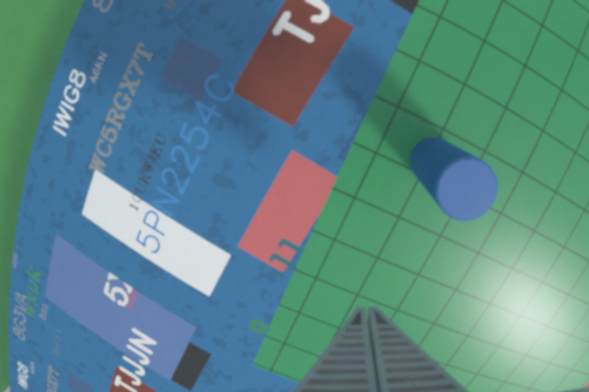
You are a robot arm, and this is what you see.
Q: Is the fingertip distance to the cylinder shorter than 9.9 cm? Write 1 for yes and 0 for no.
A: 1
